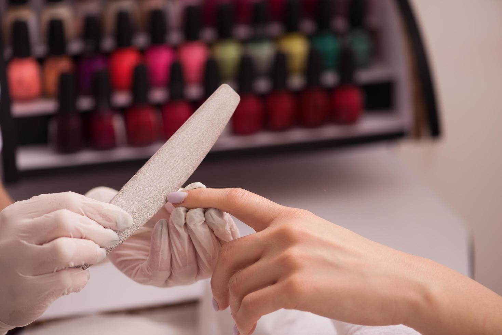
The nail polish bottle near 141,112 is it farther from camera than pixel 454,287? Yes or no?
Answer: Yes
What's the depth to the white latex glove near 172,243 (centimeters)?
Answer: Approximately 52.9 cm
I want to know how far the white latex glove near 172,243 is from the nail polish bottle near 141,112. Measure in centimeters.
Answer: Approximately 30.8 cm
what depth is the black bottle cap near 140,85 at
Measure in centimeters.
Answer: Approximately 79.8 cm
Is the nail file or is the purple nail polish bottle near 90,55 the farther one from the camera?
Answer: The purple nail polish bottle
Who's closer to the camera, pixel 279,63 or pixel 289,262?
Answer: Pixel 289,262
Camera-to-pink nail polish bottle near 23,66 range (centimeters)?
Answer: Approximately 79.2 cm
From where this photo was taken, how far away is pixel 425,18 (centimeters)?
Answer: Approximately 103.6 cm
